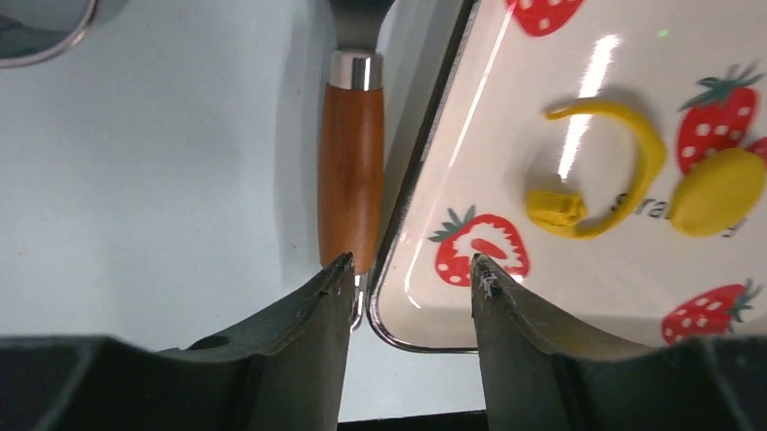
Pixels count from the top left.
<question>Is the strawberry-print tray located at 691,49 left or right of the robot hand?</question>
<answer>right</answer>
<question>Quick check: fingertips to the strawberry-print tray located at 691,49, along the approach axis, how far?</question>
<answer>about 9.4 centimetres</answer>
